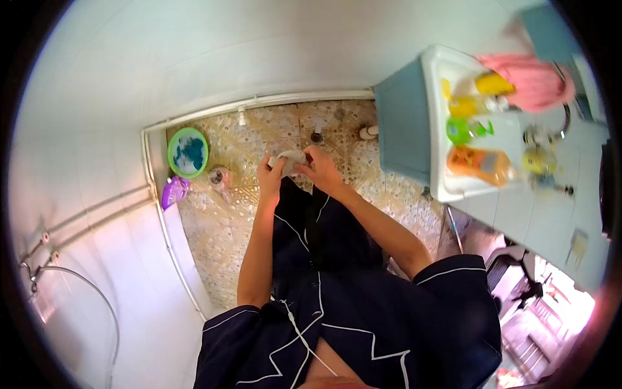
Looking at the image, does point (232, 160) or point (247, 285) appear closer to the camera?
point (247, 285)

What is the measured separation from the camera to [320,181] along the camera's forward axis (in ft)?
1.54

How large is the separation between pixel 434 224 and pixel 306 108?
134.5 centimetres

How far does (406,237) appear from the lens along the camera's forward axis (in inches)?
14.29

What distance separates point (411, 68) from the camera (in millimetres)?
517

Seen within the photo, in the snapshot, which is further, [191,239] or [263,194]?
[191,239]

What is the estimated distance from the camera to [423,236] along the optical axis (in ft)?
4.74

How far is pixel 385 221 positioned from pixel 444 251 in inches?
60.42

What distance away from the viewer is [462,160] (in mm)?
438

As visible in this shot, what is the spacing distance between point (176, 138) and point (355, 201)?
1267mm

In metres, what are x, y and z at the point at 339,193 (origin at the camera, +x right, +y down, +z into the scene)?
(0.064, 0.006, 0.457)

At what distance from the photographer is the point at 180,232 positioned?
1.25 m

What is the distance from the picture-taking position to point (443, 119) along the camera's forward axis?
46.3 centimetres

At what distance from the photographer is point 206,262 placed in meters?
1.41

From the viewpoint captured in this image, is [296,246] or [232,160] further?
[232,160]

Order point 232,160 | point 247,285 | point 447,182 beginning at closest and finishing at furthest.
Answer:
point 247,285 → point 447,182 → point 232,160

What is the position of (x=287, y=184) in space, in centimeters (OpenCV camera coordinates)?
(-10.0, -2.4, 81.7)

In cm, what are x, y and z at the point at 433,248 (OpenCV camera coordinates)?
(107.8, 51.1, 146.7)

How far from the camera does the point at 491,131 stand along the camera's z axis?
33.3 centimetres

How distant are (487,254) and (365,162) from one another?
179.0cm

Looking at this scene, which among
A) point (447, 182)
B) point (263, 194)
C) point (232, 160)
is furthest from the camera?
point (232, 160)

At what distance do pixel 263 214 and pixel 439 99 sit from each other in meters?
0.57

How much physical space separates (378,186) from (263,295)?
117.2cm
